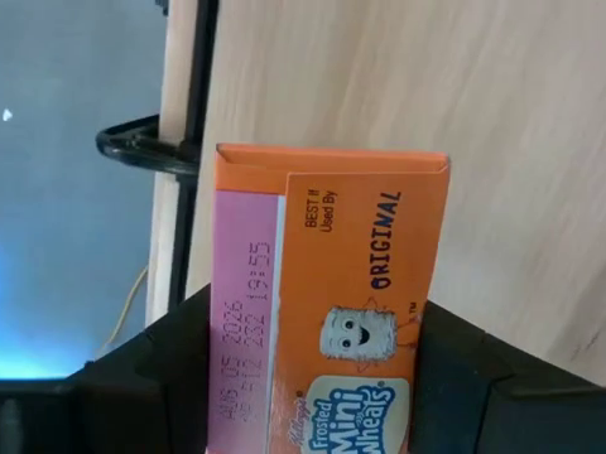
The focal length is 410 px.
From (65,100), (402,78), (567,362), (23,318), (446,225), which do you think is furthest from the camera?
(23,318)

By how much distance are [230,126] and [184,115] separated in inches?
1.49

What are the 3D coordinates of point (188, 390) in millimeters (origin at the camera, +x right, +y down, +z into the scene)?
(-19, 27, 67)

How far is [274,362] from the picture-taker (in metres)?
0.07

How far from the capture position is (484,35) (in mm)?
167

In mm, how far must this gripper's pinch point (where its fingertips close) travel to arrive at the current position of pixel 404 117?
108

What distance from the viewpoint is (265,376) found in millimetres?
76

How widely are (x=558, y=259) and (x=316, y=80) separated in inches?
5.38

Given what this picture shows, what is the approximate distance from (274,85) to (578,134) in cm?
12.8

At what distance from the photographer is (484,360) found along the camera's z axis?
68 mm

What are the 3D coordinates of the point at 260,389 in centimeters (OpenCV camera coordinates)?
(-0.8, 3.1, 7.7)

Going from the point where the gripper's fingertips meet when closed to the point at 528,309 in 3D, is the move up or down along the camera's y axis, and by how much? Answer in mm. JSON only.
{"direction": "down", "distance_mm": 20}

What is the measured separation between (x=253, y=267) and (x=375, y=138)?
13.3cm

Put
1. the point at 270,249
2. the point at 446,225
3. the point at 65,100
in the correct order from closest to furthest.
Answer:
1. the point at 270,249
2. the point at 446,225
3. the point at 65,100

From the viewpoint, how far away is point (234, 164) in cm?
6.8

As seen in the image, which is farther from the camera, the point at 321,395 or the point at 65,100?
the point at 65,100

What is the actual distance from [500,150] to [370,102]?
0.193 feet

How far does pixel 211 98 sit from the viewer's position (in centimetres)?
19.5

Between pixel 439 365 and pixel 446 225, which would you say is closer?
pixel 439 365

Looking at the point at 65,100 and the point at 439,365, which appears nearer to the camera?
the point at 439,365

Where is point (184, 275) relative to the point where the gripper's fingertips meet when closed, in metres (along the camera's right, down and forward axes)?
(-0.077, 0.011, 0.149)

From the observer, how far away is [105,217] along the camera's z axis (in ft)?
4.31

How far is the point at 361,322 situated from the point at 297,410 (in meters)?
0.02

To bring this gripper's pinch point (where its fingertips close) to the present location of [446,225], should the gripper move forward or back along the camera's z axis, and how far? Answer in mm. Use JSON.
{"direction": "forward", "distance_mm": 88}

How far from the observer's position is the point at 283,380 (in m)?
0.08

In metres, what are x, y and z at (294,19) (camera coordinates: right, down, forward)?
(-0.004, -0.089, 0.176)

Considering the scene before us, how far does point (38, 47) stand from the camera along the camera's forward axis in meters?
1.13
